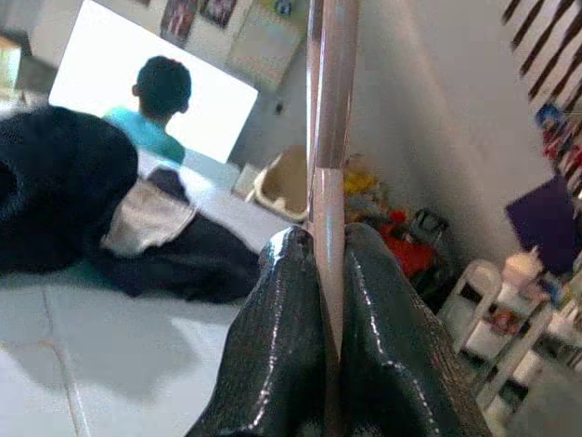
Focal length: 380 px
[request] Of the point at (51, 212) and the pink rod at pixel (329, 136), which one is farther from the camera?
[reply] the point at (51, 212)
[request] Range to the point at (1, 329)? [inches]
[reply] 8.4 inches
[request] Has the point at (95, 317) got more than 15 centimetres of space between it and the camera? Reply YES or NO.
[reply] YES
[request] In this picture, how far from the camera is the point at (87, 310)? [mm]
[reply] 262 millimetres
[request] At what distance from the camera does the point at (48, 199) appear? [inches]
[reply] 10.0 inches
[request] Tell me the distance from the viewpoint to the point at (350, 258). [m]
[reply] 0.077 metres
